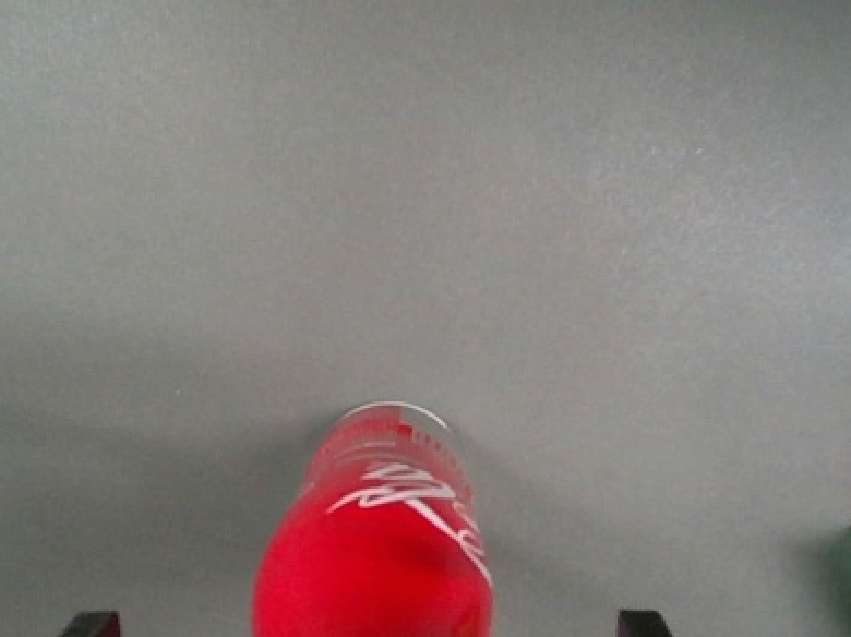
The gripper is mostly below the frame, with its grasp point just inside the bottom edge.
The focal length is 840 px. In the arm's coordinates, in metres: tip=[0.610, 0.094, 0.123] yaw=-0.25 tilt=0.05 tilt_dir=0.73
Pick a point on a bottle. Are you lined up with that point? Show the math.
Bottle: at (372, 590)
Spot straight below the gripper: (361, 627)
Error right in the image ≈ 0.002 m
Error up in the image ≈ 0.008 m
Image right, in the arm's axes = (cos(yaw), sin(yaw)) = (cos(-0.25), sin(-0.25)) = (0.969, -0.247)
Image up, in the arm's axes = (-sin(yaw), cos(yaw)) = (0.247, 0.969)
Move = error right × image right + error up × image up = 0.002 × (0.969, -0.247) + 0.008 × (0.247, 0.969) = (0.004, 0.007) m
Target = tip + move = (0.610, 0.094) + (0.004, 0.007) = (0.614, 0.101) m
Length of the move = √(0.004² + 0.007²) = 0.008 m
Lined up (within 0.02 m)? 0.008 < 0.02, so yes
